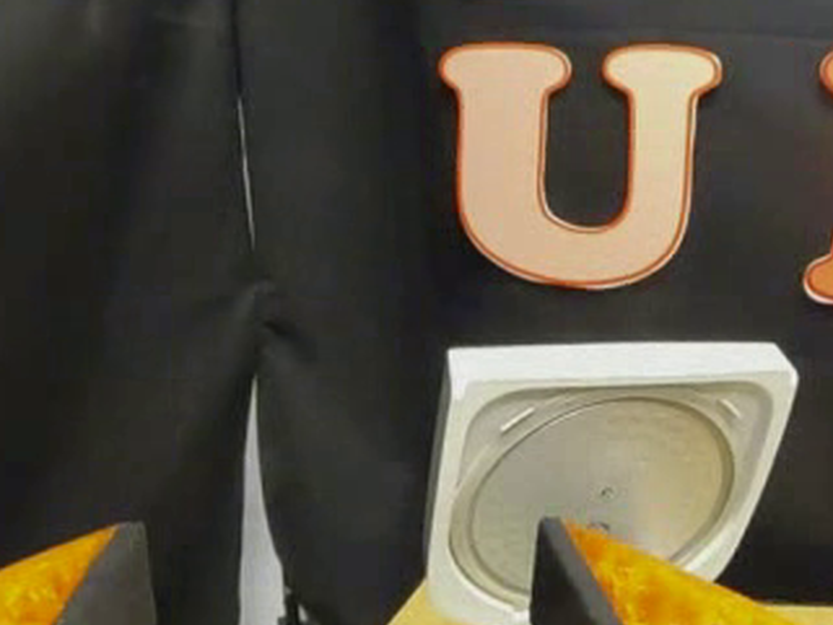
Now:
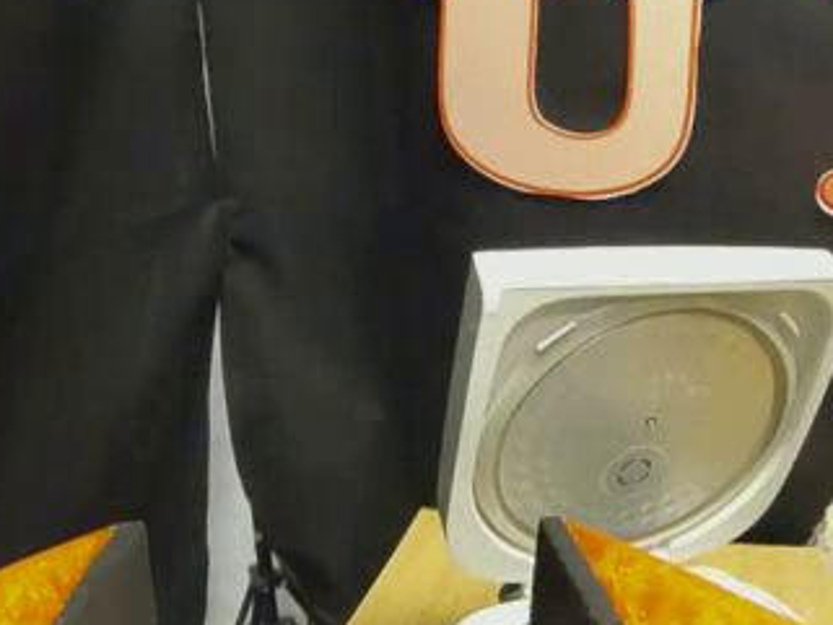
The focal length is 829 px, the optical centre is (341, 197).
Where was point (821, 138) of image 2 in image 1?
[809, 230]
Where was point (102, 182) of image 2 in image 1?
[150, 266]
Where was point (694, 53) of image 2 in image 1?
[689, 152]
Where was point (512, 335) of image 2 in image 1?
[477, 420]
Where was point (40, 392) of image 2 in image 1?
[89, 453]
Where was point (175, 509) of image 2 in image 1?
[210, 563]
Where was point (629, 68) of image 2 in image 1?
[630, 168]
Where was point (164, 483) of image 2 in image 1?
[202, 541]
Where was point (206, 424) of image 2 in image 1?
[242, 486]
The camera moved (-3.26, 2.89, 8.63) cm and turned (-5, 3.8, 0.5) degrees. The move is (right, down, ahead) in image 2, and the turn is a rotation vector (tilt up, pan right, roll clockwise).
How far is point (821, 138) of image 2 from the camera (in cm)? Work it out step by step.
Same point in image 1: (809, 230)
Lens distortion: too large to triangulate
Depth ≈ 71.1 cm
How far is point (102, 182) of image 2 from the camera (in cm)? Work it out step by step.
Same point in image 1: (150, 266)
Lens distortion: too large to triangulate
Depth ≈ 83.7 cm
